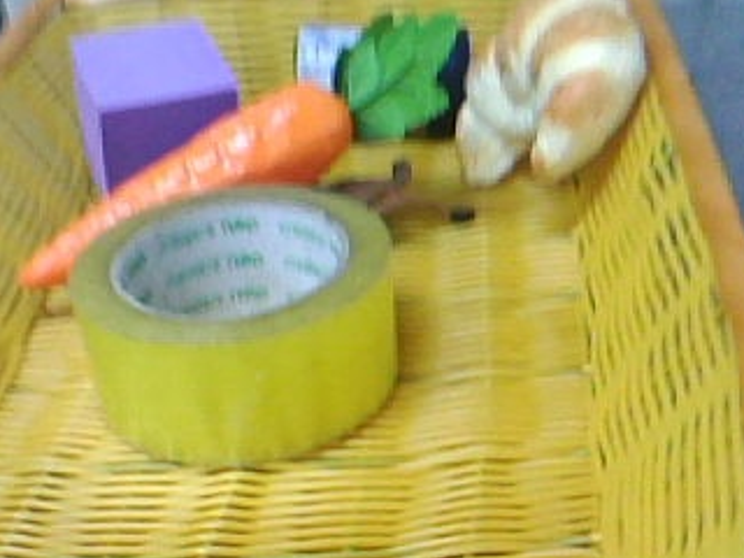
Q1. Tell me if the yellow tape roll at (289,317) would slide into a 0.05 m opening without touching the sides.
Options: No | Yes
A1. No

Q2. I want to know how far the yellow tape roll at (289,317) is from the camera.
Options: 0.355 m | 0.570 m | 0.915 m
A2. 0.355 m

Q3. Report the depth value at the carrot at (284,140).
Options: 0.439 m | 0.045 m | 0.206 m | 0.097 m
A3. 0.439 m

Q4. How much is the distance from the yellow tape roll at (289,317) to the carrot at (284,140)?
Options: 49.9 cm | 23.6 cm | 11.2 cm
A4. 11.2 cm

